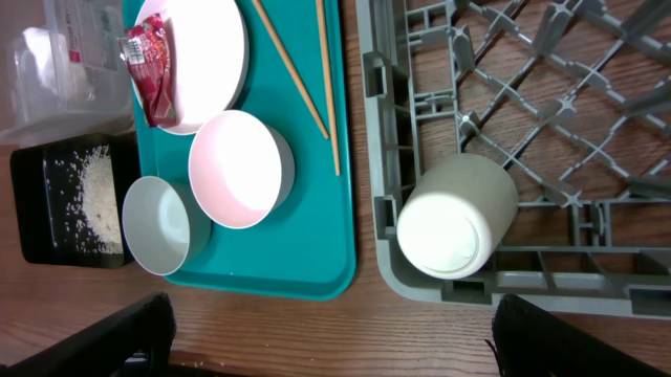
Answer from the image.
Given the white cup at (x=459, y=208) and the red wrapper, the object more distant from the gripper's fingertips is the red wrapper.
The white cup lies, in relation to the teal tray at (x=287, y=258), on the right side of it in the image.
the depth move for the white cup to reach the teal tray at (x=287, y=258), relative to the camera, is farther
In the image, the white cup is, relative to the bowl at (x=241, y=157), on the right.
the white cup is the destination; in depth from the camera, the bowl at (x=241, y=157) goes closer
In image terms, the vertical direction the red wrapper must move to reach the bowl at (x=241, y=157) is down.
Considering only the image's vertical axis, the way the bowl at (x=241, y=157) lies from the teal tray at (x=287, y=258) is up.
